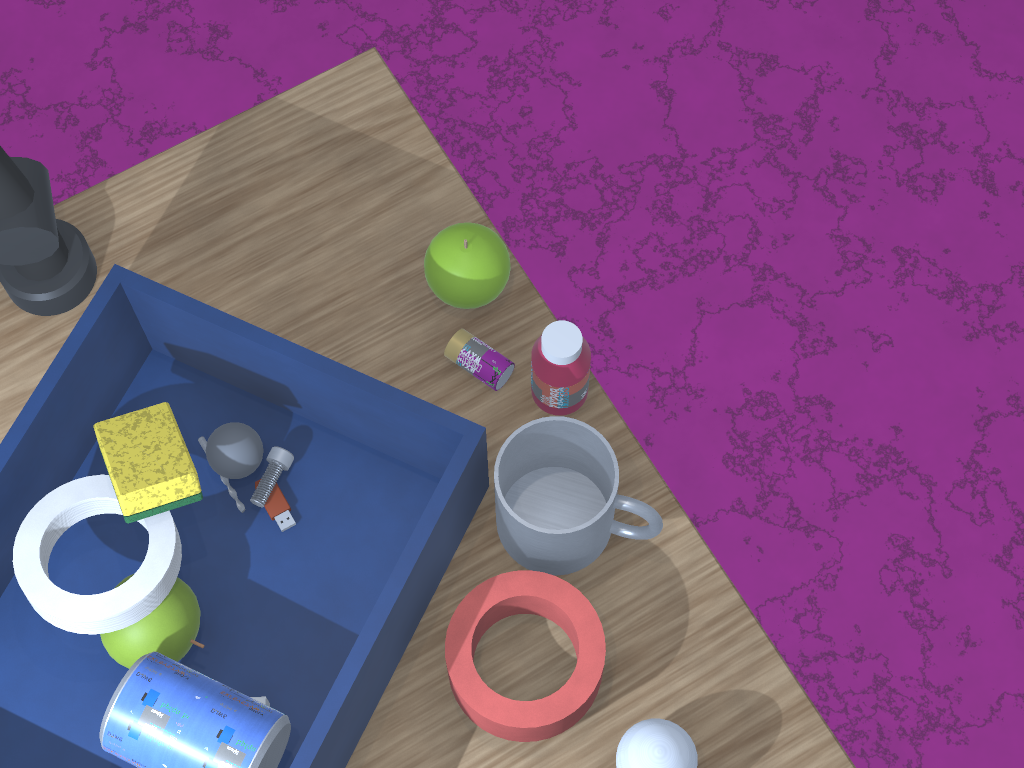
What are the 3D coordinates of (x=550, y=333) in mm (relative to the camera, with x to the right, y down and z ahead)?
(28, -37, 1256)

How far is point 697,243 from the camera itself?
2160 mm

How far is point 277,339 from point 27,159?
0.786ft

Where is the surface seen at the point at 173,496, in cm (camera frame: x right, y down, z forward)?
(-23.3, 7.8, 118.7)

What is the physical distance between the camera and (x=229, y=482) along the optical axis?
4.294 ft

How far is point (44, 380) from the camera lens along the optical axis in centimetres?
121.6

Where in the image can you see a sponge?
(148, 462)

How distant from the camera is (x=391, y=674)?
1.247 meters

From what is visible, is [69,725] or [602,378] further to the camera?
[602,378]

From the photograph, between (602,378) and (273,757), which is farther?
(602,378)

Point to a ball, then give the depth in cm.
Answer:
(234,450), 127.5 cm

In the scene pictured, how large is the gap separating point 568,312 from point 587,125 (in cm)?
27.0

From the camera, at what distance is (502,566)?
1.284 metres

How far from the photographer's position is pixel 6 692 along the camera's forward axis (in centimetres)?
124.6

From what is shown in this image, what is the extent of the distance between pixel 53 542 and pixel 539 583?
34.6 centimetres

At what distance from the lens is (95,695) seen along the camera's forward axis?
4.085 ft

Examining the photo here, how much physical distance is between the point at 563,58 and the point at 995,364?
68.3cm

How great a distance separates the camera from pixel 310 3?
2308 mm

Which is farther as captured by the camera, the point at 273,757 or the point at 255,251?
the point at 255,251
